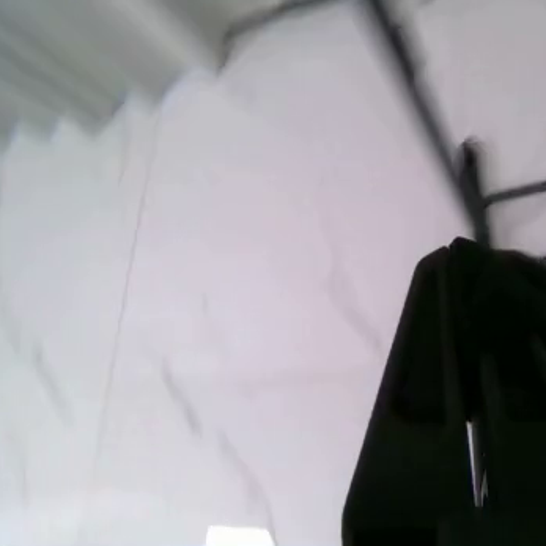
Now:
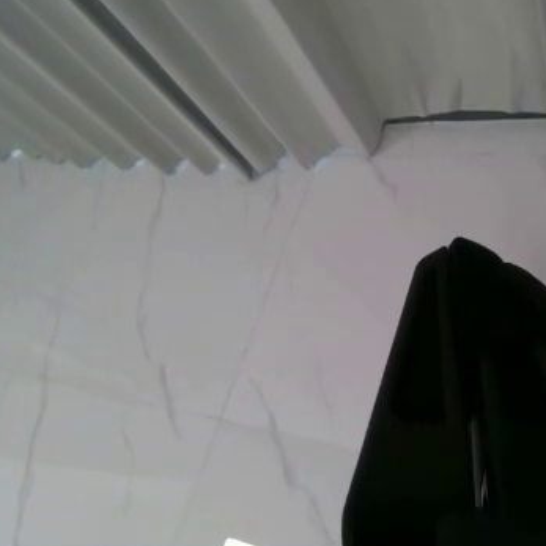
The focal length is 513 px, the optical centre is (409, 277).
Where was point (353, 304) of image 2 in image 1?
[228, 230]
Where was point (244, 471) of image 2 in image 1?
[146, 434]
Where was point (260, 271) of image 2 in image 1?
[124, 224]
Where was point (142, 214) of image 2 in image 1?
out of view
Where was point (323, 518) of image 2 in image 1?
[238, 456]
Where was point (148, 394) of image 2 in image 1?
[27, 386]
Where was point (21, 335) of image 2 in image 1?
out of view
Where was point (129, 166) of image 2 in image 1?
out of view
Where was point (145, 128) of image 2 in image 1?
out of view
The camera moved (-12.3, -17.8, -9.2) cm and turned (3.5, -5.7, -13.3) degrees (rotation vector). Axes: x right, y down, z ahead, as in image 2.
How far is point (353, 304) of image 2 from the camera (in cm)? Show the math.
Match in image 1: (228, 230)
Lens distortion: small
Corrected for the turn = (228, 230) rotated by (-3.5, 5.7, 13.3) degrees = (295, 229)
Disparity in y = 229 - 304 = -75 px
Pixels from centre = 229 - 277 = -48 px
Depth = (focal length · move down - pixels from centre · move ahead) / disparity = (513 · (-17.8) - (-48) · (-9.2)) / (-75) = (-9131.4 - 441.6) / (-75) = -9573 / (-75) = 127.6 cm
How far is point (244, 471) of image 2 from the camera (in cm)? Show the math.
Match in image 1: (146, 434)
Lens distortion: small
Corrected for the turn = (146, 434) rotated by (-3.5, 5.7, 13.3) degrees = (172, 403)
Disparity in x = 172 - 244 = -72 px
Pixels from centre = 172 - 409 = -237 px
Depth = (focal length · move right - pixels from centre · move ahead) / disparity = (513 · (-12.3) - (-237) · (-9.2)) / (-72) = (-6309.9 - 2180.4) / (-72) = -8490.3 / (-72) = 117.9 cm
